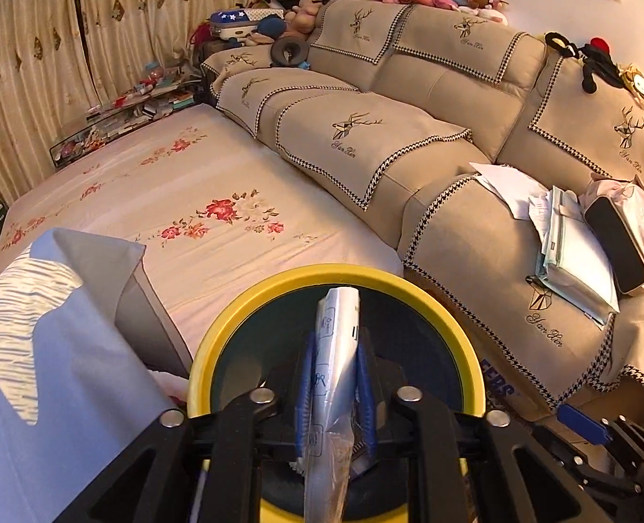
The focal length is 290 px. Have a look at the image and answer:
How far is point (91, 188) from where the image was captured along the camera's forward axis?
118.7cm

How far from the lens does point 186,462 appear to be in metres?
0.052

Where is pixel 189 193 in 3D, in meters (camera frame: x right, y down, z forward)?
(-0.556, -0.288, 1.113)

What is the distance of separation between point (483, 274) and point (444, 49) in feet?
3.407

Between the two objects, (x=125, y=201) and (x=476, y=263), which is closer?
(x=476, y=263)

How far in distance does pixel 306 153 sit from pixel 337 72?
0.808 m

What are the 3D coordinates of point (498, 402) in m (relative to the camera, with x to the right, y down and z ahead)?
(0.580, 0.461, 0.750)

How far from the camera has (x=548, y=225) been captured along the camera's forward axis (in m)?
0.552

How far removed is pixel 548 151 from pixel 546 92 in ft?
0.851

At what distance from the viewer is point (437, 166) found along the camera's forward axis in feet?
2.629

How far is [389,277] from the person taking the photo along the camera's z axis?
261mm

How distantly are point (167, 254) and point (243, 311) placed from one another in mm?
802

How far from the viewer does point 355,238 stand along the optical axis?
0.953 metres

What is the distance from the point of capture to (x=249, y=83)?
4.201ft

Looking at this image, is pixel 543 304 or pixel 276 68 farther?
pixel 276 68

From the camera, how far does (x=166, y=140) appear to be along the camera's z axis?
1.463m

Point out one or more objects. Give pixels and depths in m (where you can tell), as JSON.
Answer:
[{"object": "floral mattress", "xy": [219, 223], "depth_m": 0.993}, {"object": "blue-clothed table", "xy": [48, 384]}, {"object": "flat silver-blue snack wrapper", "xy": [333, 412], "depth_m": 0.090}, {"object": "beige sofa", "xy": [427, 147], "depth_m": 0.831}]

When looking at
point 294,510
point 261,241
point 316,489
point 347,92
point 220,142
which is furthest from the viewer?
point 220,142
